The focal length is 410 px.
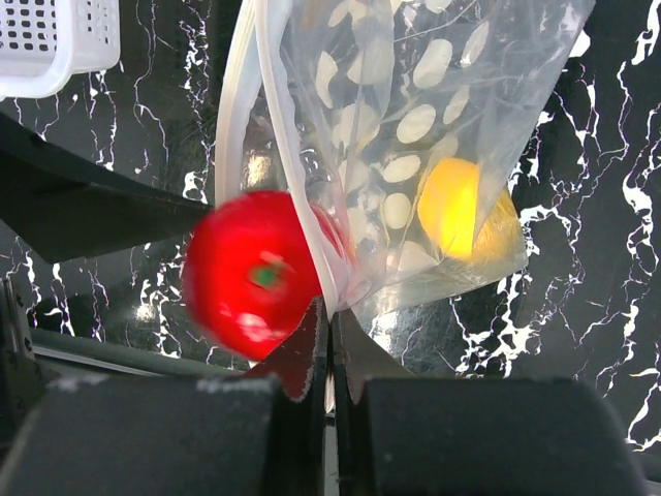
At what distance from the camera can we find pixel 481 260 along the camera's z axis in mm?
345

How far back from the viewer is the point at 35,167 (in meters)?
0.14

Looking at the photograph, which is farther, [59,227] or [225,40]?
[225,40]

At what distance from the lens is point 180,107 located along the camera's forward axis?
0.37m

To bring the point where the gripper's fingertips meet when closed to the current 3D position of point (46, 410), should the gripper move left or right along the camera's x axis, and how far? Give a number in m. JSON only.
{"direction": "left", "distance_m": 0.021}

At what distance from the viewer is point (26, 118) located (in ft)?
1.31

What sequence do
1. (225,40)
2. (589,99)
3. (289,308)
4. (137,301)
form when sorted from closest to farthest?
1. (289,308)
2. (589,99)
3. (225,40)
4. (137,301)

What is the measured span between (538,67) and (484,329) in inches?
8.89

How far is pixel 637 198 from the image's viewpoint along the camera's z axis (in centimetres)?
32.9

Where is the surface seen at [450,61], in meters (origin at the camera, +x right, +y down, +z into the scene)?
(0.088, -0.145, 0.305)

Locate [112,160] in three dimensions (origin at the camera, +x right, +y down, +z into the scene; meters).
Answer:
(-0.219, -0.090, 0.396)

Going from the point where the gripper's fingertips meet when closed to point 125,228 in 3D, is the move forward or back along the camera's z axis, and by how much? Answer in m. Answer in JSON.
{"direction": "forward", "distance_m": 0.030}

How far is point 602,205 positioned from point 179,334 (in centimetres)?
42.1

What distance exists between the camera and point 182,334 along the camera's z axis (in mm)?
430

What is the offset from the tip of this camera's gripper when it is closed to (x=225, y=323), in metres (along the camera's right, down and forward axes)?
(-0.041, 0.009, 0.010)

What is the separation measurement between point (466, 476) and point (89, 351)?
1.723ft

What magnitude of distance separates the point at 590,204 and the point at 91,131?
0.46 metres

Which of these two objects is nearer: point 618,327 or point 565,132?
point 565,132

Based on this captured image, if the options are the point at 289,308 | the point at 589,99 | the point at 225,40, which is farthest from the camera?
the point at 225,40

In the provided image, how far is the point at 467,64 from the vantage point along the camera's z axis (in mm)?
307

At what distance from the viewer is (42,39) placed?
1.216 ft

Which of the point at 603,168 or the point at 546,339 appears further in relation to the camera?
the point at 546,339

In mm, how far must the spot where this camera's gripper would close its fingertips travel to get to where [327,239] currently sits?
24

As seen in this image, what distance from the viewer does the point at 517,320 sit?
14.52 inches

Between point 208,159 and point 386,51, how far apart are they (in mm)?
189

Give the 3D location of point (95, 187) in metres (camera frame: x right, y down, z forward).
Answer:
(-0.091, -0.025, 0.153)

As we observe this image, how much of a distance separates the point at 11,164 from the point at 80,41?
202 millimetres
